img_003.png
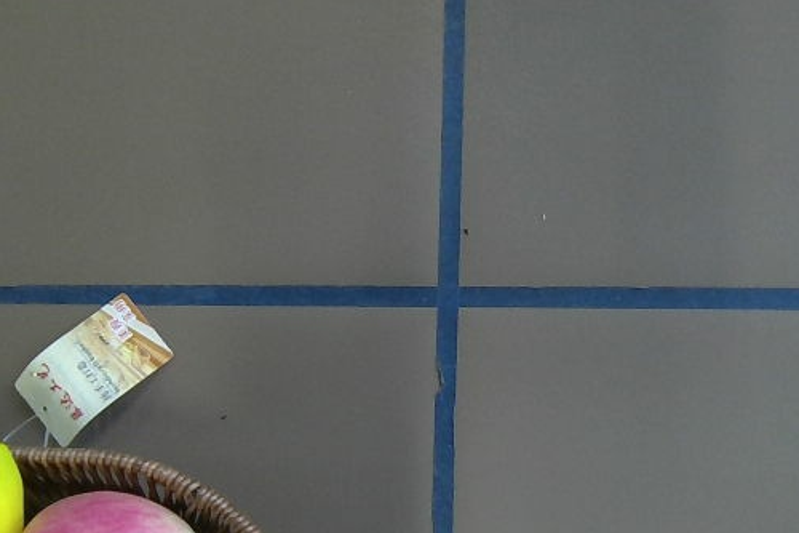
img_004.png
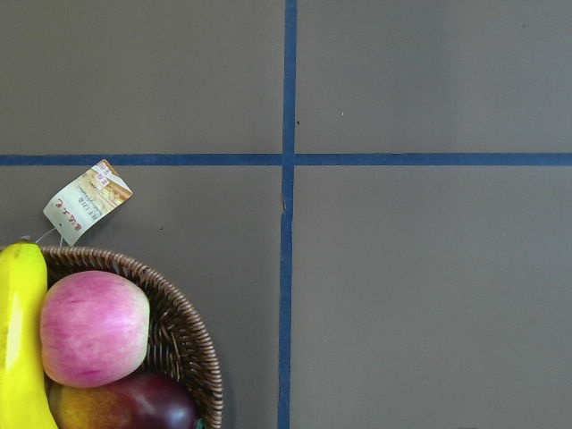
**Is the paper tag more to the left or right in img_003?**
left

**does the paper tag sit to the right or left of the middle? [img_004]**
left

